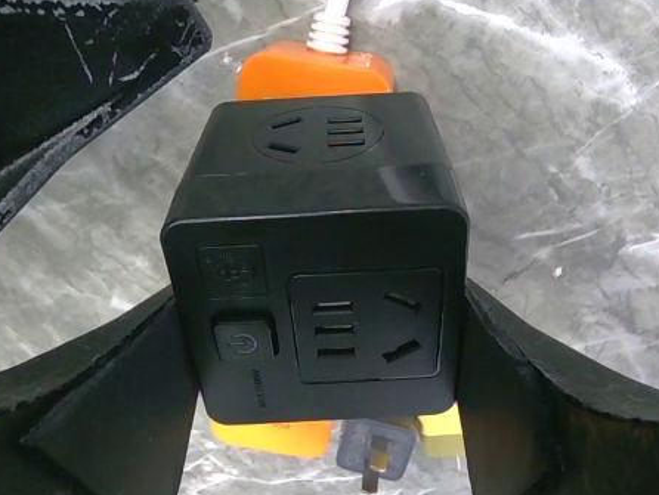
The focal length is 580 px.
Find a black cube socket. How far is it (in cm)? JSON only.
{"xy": [315, 231], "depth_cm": 10.9}
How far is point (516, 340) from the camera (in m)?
0.10
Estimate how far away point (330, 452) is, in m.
0.28
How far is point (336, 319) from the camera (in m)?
0.12
